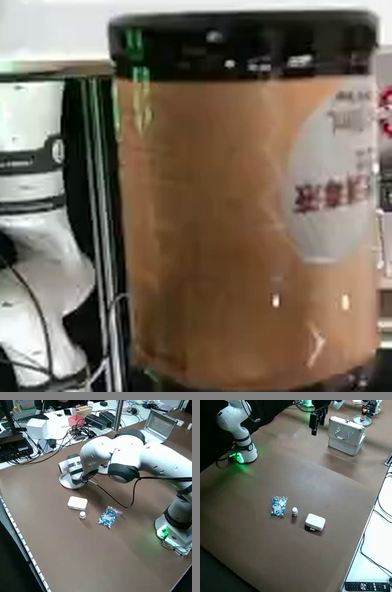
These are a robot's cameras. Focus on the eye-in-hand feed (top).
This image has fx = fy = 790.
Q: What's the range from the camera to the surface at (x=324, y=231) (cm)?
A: Roughly 11.7 cm
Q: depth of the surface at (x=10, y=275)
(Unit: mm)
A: Roughly 1219 mm
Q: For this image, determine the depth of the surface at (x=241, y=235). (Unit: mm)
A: Roughly 116 mm
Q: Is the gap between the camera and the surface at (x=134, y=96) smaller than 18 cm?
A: Yes
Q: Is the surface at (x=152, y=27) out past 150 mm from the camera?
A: No
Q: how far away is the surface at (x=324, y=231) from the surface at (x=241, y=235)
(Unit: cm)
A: Roughly 1.3 cm
